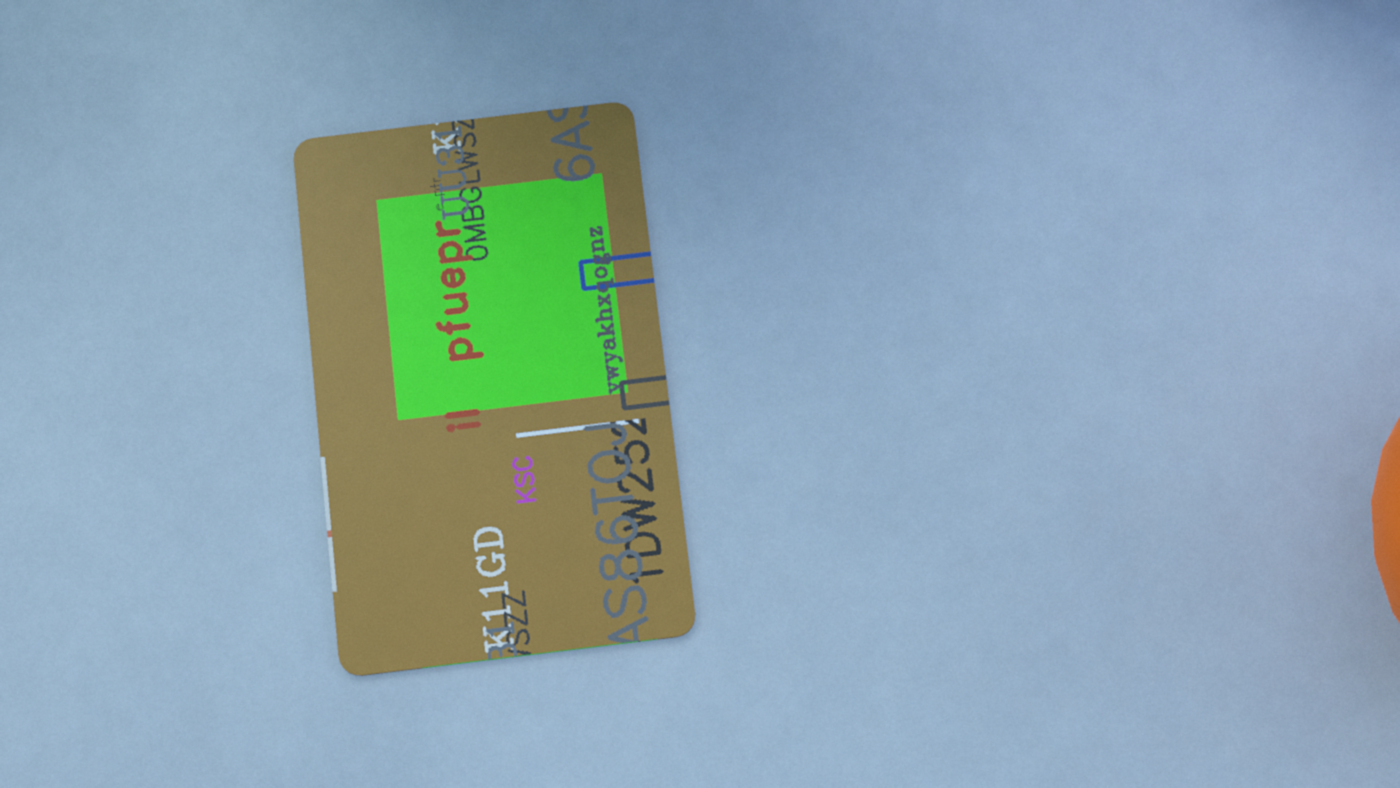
Operator: Quick sanity check: the point at (x=512, y=730) more than 600 mm out from the camera?
Robot: No.
Operator: Quick sanity check: the card seen at (x=490, y=390) more than 320 mm out from the camera?
Robot: Yes.
Operator: Quick sanity check: the point at (x=1342, y=54) more than 590 mm out from the camera?
Robot: No.
